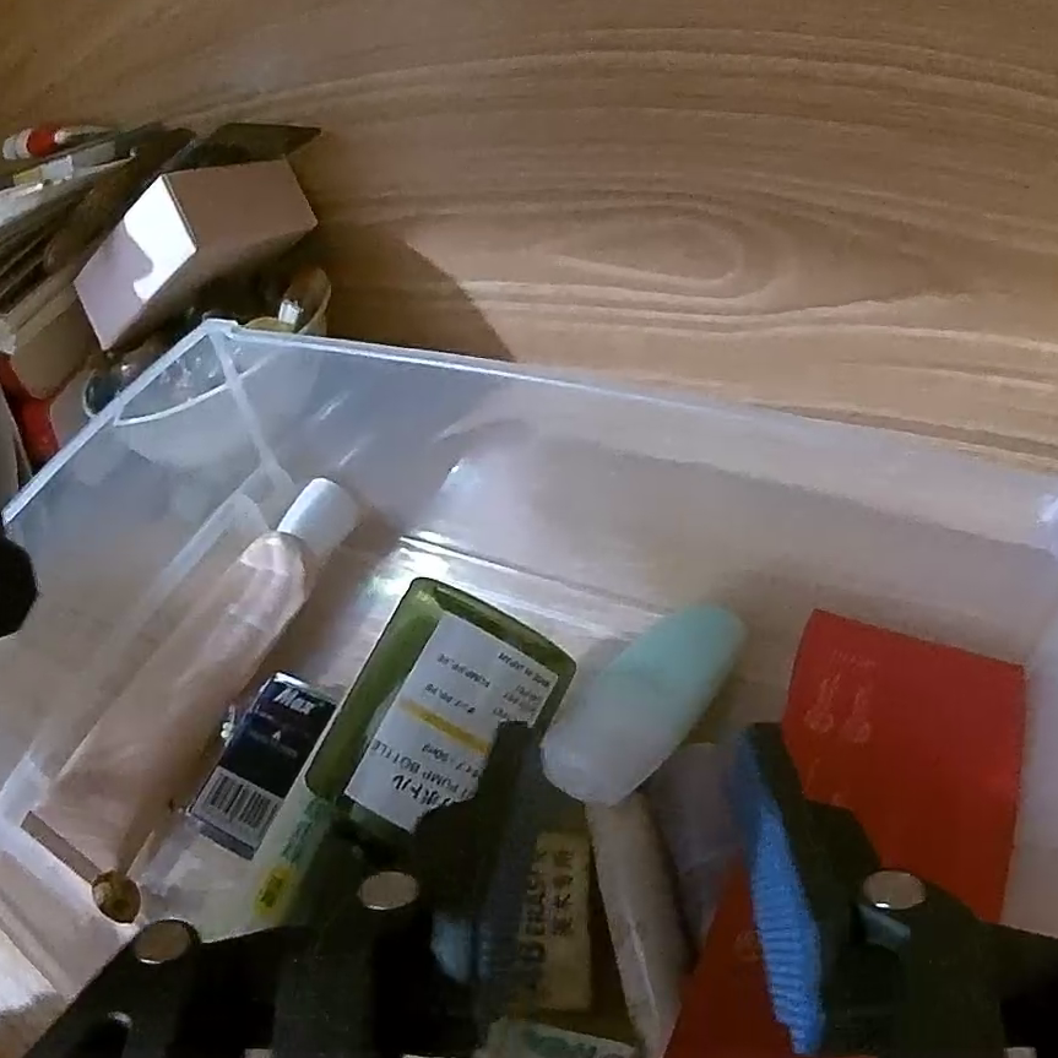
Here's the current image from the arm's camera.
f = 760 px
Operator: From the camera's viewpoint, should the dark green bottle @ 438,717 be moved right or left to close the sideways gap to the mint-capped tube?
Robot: right
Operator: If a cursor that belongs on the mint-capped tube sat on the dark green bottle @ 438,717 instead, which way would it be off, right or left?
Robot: left
